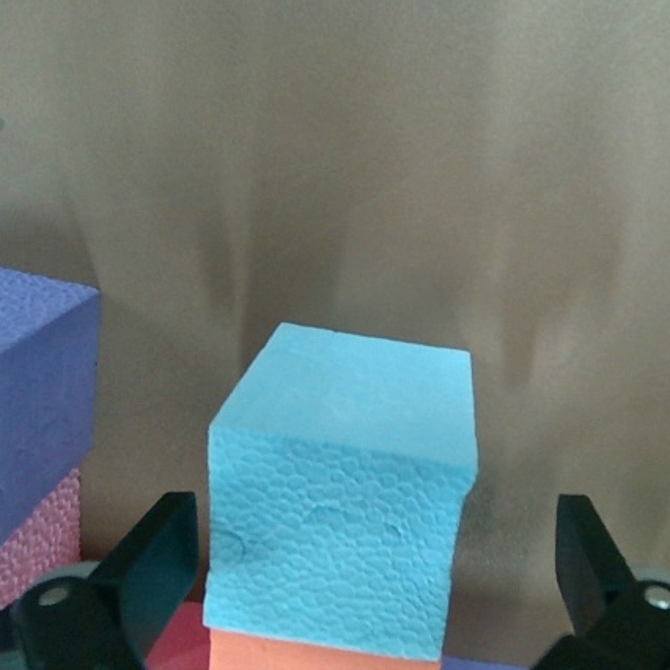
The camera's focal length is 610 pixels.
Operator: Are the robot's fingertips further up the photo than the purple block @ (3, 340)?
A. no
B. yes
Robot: A
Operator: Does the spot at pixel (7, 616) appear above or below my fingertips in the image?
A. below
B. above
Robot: A
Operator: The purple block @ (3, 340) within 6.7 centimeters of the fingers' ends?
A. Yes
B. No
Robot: B
